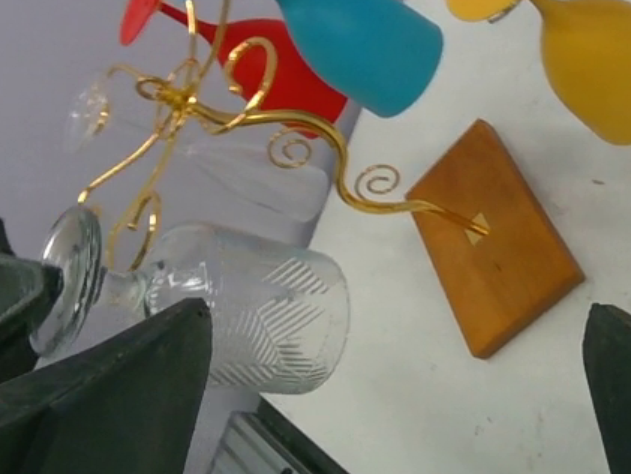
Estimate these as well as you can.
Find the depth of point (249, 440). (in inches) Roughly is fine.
Around 33 inches.

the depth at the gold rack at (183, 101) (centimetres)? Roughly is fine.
It's roughly 44 centimetres from the lens.

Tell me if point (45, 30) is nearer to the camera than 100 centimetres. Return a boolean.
True

